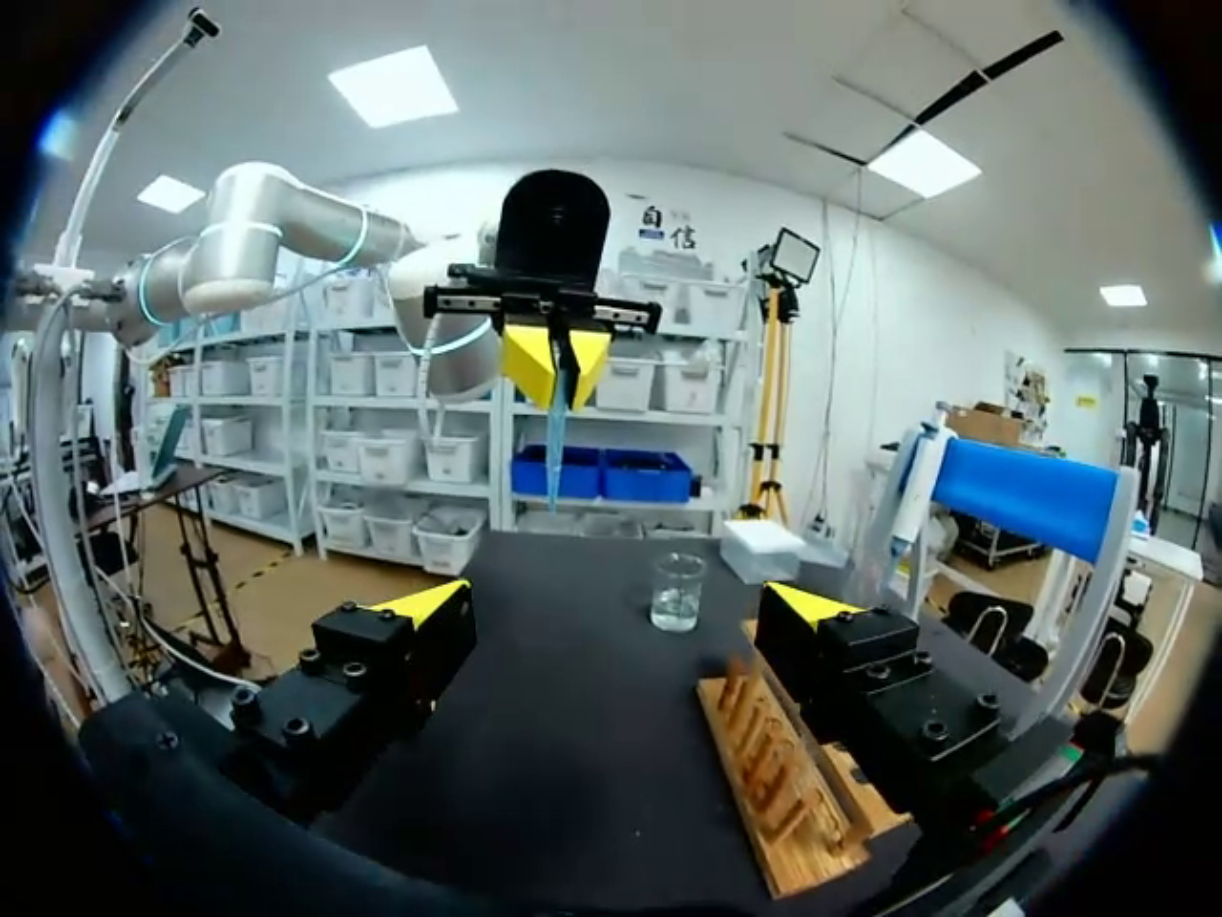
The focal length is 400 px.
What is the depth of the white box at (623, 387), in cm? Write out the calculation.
True size: about 23.2 cm
Edges: (620, 409), (628, 358)
Size in the image = sqrt((628 - 620)^2 + (409 - 358)^2) = 52 px
Depth = focal length * true size / size in the image = 400 * 23.2 / 52 = 178.5 cm
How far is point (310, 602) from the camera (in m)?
1.408
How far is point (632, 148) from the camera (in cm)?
205.5
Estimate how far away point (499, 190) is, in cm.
217.2
